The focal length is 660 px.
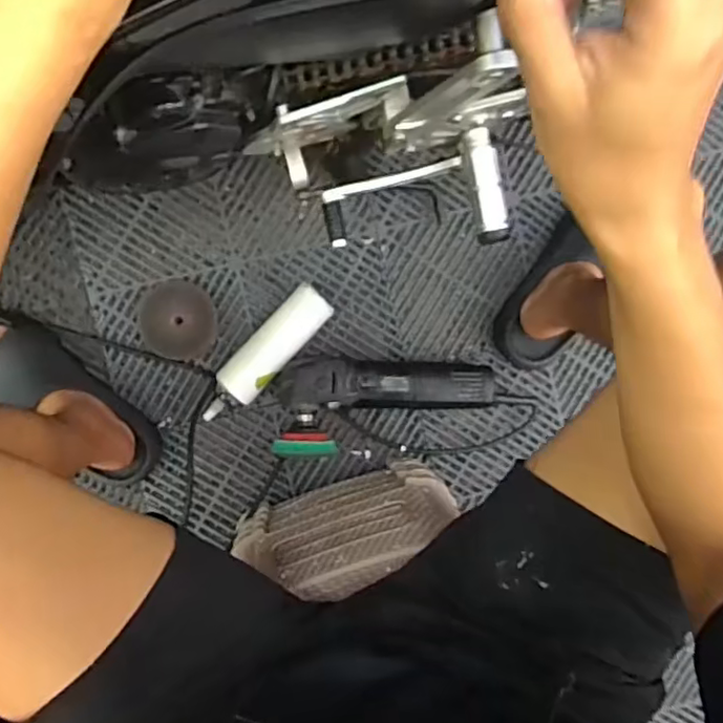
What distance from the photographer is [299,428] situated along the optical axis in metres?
0.88

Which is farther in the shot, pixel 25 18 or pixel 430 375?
pixel 430 375

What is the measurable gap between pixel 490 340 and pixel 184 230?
44.8 centimetres

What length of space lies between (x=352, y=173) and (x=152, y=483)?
496 millimetres

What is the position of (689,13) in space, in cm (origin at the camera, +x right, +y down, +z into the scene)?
(9.7, -10.3, 19.4)

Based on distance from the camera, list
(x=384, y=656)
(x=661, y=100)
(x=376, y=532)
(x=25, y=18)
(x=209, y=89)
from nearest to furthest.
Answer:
(x=25, y=18) → (x=661, y=100) → (x=384, y=656) → (x=209, y=89) → (x=376, y=532)

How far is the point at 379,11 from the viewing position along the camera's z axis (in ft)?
1.55

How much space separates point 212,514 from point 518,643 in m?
0.54

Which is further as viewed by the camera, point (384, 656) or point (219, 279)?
point (219, 279)

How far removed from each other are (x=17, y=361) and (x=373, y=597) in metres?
0.55

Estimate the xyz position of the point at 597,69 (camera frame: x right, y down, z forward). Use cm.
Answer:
(7.9, -9.8, 22.1)

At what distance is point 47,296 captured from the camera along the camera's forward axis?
87.1 centimetres

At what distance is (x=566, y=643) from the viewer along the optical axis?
0.46m

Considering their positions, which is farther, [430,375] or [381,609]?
[430,375]

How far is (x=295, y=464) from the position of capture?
91.2 cm

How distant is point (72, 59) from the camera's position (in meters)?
0.19

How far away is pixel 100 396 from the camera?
33.43 inches

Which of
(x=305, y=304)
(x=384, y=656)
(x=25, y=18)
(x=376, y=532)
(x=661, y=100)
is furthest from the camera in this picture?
(x=305, y=304)

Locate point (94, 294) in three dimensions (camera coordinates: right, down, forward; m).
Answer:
(-0.352, -0.089, 0.869)

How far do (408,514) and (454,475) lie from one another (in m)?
0.27

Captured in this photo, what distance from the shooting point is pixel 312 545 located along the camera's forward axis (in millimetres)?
674

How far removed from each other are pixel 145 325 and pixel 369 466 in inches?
14.10

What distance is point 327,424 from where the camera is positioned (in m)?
0.91
